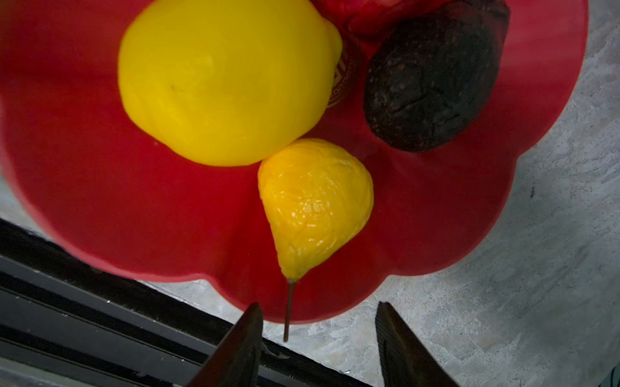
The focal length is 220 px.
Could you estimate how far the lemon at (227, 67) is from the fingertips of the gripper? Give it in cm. 9.5
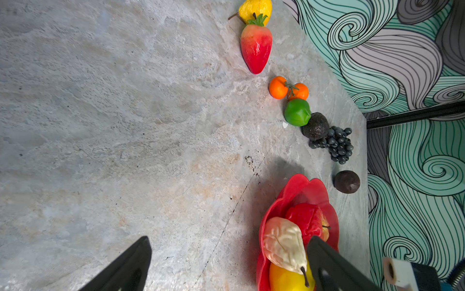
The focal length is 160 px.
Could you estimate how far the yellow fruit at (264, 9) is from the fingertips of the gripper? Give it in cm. 35.2
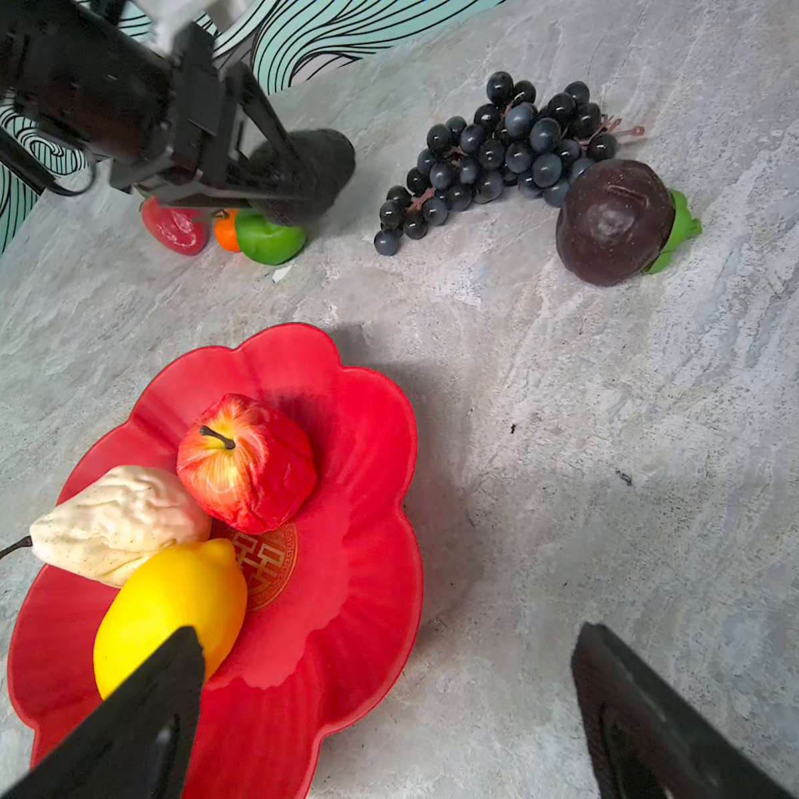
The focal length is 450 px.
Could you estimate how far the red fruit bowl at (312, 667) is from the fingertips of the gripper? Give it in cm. 15.4
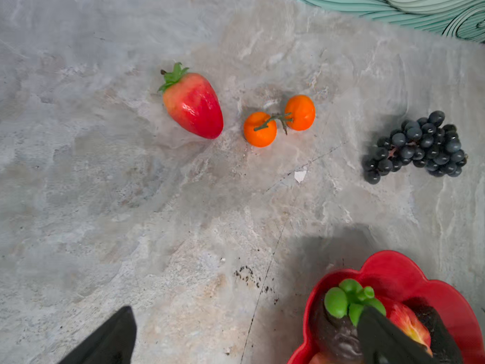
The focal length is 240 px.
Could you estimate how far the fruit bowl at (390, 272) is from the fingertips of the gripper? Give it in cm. 24.4
